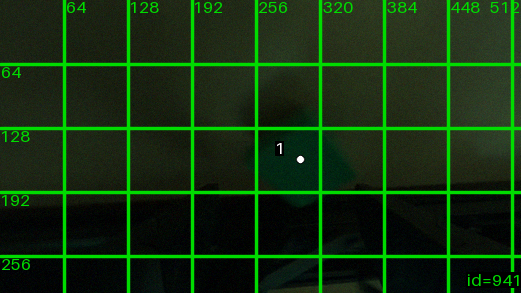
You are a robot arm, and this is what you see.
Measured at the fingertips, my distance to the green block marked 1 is 0.7 in.
